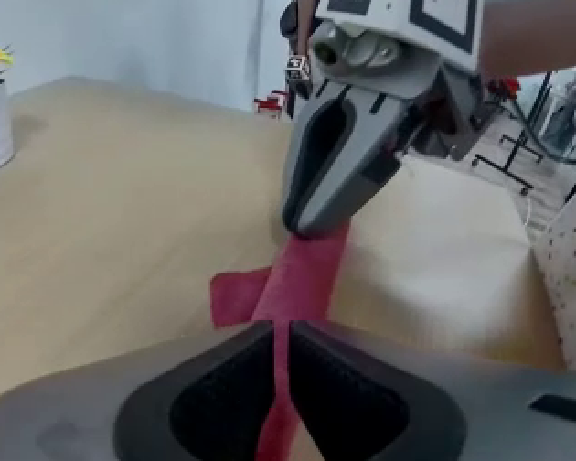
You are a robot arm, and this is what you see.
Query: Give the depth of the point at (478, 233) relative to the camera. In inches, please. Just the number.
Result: 10.4
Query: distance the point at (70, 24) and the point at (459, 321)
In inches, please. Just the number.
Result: 37.7
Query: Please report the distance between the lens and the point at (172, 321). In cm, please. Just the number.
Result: 16.3
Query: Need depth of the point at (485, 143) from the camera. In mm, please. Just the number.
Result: 2569
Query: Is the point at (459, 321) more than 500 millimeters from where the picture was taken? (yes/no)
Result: no
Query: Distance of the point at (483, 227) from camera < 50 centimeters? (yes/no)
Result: yes
